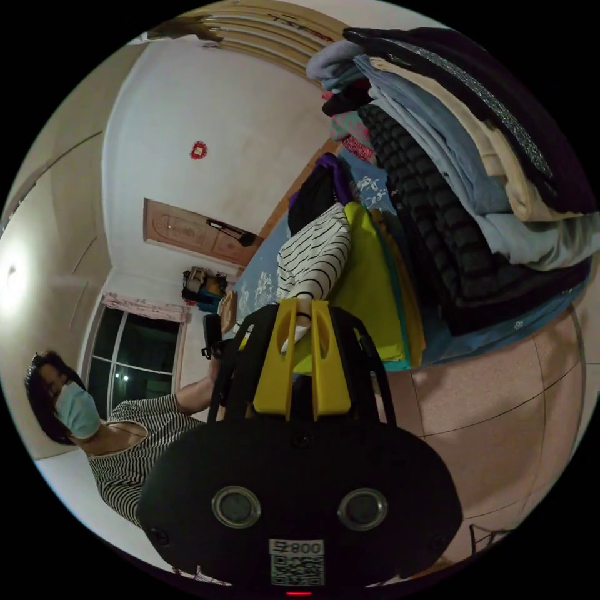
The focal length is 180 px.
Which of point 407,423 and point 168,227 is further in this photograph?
point 168,227

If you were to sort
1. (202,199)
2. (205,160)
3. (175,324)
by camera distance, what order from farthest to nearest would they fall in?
(175,324)
(202,199)
(205,160)

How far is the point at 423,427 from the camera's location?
2.784 feet

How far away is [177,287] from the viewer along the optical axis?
516.8cm

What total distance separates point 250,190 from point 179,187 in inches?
61.00

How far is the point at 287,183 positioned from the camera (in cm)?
298.6

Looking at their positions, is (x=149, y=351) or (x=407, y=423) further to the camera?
(x=149, y=351)

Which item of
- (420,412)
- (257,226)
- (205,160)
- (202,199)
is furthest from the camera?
(257,226)

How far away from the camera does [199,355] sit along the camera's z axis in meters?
4.737

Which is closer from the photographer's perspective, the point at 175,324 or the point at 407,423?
the point at 407,423

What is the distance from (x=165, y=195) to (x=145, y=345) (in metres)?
4.303

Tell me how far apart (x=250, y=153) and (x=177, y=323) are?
17.248 feet

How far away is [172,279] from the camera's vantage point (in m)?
4.979

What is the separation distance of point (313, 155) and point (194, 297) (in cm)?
487.8

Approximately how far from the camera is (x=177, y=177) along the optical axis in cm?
235.9

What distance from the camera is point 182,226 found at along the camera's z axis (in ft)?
11.711

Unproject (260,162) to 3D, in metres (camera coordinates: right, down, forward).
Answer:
(-0.753, -2.623, 2.521)

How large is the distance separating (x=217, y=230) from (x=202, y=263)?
1357 mm

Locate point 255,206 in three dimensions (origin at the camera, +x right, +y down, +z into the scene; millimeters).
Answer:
(-1003, -2174, 3376)

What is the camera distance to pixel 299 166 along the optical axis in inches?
105.27

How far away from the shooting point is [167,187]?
2461 millimetres

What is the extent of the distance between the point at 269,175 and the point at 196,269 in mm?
3507

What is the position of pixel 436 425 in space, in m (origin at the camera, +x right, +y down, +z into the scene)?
(0.885, 0.774, 0.782)
